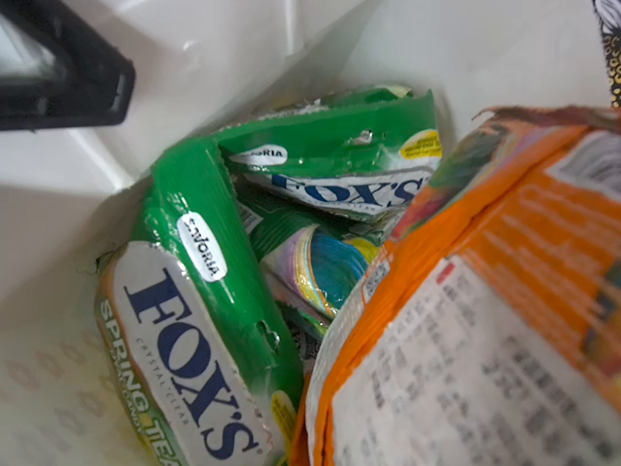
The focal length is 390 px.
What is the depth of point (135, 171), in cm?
13.3
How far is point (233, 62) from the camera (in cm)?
14.2
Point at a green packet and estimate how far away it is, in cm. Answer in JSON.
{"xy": [197, 335], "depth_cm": 14.2}
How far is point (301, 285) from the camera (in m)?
0.178
